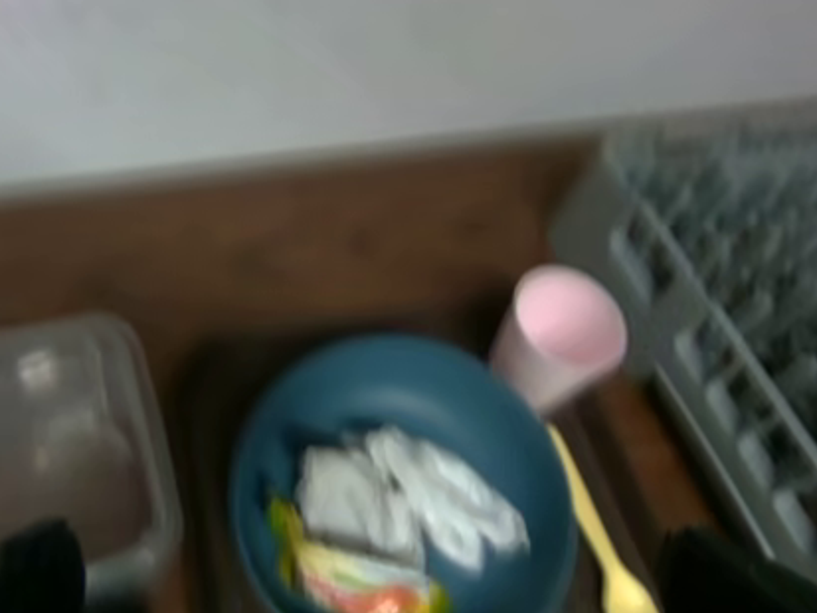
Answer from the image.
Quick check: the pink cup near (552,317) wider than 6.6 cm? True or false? True
